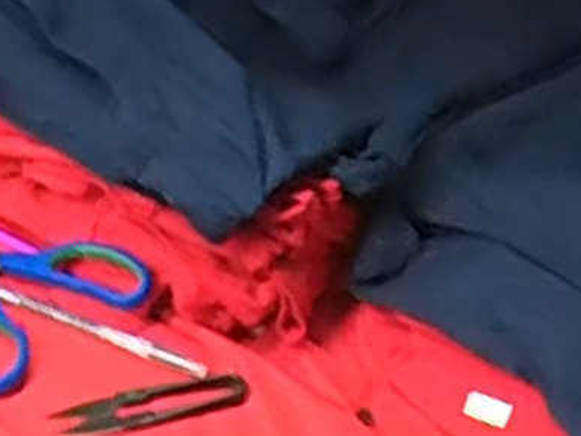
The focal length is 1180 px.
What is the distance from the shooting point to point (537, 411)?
620 millimetres

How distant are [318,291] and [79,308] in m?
0.132

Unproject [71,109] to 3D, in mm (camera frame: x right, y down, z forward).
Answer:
(-125, -62, 664)

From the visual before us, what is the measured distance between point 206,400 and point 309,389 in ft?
0.181

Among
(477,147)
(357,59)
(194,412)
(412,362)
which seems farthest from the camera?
(357,59)

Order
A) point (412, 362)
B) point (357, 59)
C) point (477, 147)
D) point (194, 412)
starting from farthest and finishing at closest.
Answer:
point (357, 59)
point (477, 147)
point (412, 362)
point (194, 412)

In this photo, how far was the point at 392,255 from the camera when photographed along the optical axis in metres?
0.666

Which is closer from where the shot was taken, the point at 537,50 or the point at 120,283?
the point at 120,283

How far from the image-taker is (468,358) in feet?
2.095

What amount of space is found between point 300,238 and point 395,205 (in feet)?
0.207

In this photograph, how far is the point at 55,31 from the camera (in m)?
0.699

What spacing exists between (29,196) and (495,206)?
272mm

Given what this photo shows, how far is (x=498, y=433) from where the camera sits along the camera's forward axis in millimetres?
624

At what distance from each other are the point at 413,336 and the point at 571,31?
0.343 meters

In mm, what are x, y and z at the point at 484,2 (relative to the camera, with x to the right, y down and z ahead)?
(147, -164, 913)

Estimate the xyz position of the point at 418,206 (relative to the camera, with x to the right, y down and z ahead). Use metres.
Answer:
(0.071, -0.007, 0.678)

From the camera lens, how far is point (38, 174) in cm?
68.6

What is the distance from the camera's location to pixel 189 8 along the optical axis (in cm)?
72.1

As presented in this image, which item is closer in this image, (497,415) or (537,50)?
(497,415)

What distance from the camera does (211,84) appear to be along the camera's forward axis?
0.652 meters

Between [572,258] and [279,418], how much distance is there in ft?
0.603

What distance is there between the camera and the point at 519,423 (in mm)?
622
